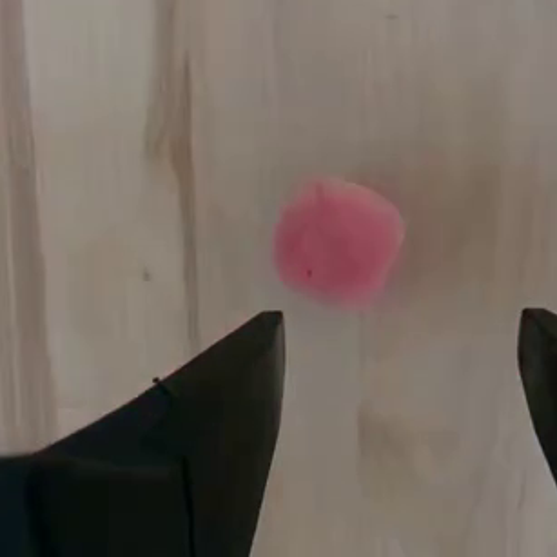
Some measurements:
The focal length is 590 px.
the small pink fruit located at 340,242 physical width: 3.3 cm.
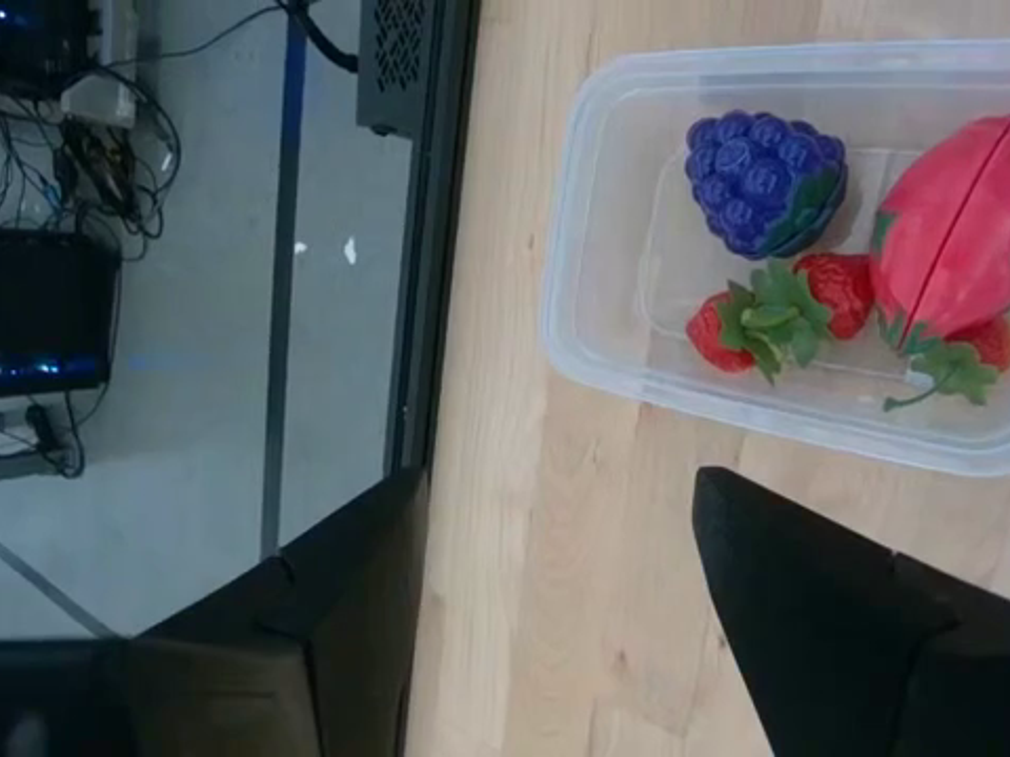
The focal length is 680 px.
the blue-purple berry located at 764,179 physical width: 5.0 cm.
